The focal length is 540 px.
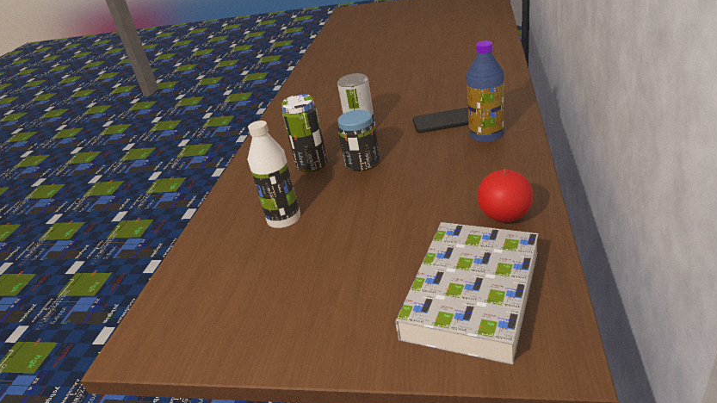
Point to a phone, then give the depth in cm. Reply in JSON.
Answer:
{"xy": [441, 120], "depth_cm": 116.6}

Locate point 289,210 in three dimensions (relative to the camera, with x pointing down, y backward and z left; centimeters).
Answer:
(1.6, -92.5, 11.9)

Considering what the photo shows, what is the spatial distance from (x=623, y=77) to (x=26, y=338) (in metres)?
2.01

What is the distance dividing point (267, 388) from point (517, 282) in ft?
1.12

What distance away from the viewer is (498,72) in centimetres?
100.6

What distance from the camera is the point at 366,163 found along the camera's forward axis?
1.04 metres

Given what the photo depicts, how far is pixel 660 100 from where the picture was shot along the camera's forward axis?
619 millimetres

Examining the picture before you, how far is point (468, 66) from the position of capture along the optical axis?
4.653 feet

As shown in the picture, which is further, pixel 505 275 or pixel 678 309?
pixel 505 275

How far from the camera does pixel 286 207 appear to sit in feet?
3.01

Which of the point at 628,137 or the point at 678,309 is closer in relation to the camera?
the point at 678,309

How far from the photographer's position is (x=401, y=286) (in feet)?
2.52

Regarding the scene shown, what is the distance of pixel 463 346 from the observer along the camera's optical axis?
0.65 meters

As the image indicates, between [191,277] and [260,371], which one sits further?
[191,277]

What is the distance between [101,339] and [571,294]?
163.1 centimetres

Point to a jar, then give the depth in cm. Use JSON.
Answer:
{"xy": [358, 139], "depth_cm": 101.0}

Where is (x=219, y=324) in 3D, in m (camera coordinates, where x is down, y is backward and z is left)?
(0.174, -0.761, 0.196)

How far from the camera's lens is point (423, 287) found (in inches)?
27.89

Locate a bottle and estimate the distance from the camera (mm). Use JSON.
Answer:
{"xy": [485, 96], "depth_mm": 1020}

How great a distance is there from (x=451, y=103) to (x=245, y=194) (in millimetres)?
522
